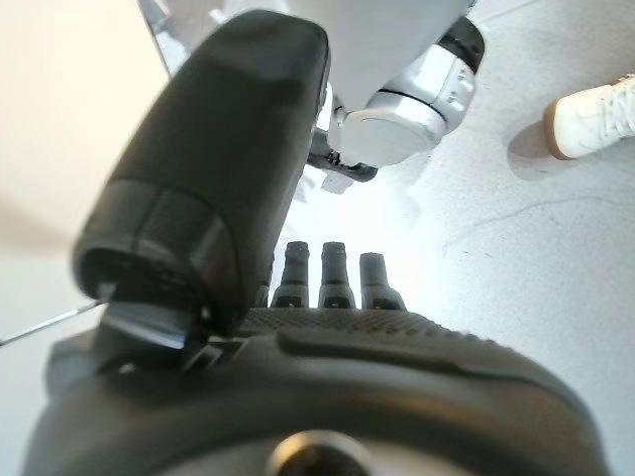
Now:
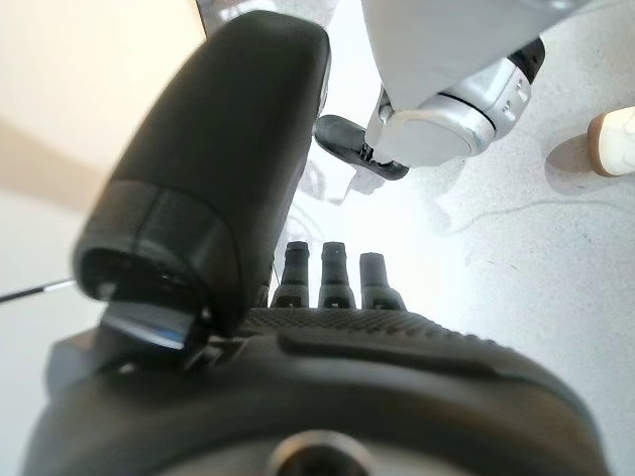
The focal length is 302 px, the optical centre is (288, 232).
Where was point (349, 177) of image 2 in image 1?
[321, 181]
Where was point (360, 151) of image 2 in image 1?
[329, 156]
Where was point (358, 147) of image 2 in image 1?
[326, 152]
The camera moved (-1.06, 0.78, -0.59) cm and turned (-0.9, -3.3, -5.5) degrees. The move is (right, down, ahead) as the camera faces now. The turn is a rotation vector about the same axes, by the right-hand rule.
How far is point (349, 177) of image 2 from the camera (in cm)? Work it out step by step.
Match in image 1: (321, 181)
Lens distortion: small
With the camera's turn undone = (321, 181) rotated by (0.9, 3.3, 5.5) degrees = (344, 180)
Parallax in x = 344 - 349 = -5 px, too small to triangulate
Depth: about 64.1 cm
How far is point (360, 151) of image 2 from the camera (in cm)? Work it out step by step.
Match in image 1: (329, 156)
Lens distortion: small
With the camera's turn undone = (329, 156) rotated by (0.9, 3.3, 5.5) degrees = (355, 155)
Parallax in x = 355 - 360 = -5 px, too small to triangulate
Depth: about 54.3 cm
